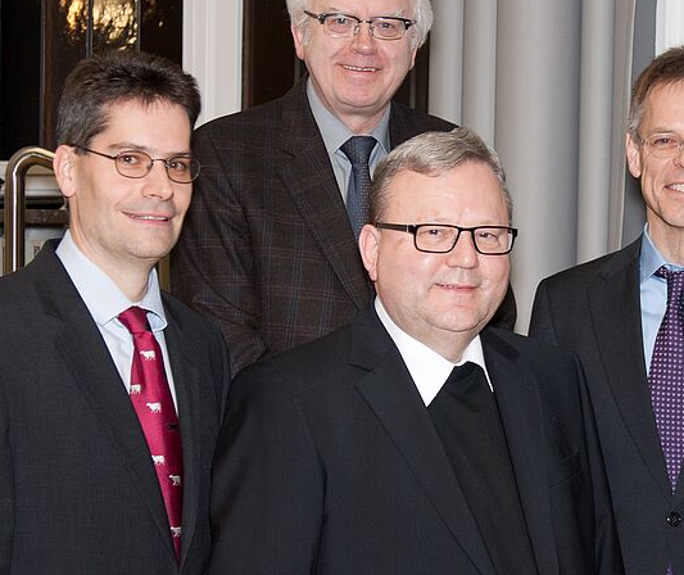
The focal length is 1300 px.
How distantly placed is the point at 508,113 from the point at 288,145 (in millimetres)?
1153

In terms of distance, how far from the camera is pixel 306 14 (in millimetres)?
2391

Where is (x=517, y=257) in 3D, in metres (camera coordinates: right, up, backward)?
(0.45, 0.08, -3.34)

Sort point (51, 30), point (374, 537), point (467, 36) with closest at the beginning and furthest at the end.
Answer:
point (374, 537), point (467, 36), point (51, 30)

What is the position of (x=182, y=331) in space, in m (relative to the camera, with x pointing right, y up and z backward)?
(-0.23, -0.07, -1.92)

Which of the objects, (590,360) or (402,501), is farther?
(590,360)

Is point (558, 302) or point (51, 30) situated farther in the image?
point (51, 30)

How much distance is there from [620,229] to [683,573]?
1.38m

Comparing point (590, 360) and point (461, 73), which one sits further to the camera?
point (461, 73)

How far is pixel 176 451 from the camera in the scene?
5.90 ft

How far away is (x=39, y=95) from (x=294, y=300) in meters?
3.12

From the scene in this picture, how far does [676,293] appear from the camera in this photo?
2.10m

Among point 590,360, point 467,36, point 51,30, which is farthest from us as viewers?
point 51,30

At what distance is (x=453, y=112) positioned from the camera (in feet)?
11.7

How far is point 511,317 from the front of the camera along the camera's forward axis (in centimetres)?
240

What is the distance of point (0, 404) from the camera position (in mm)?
1630

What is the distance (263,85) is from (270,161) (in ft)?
7.22

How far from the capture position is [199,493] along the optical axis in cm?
178

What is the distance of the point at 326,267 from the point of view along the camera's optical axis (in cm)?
227

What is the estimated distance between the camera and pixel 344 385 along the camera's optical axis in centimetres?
169

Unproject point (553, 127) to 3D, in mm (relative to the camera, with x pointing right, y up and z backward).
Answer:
(544, 410, -3334)

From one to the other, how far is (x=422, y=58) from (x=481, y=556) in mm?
2602

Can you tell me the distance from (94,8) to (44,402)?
11.5ft
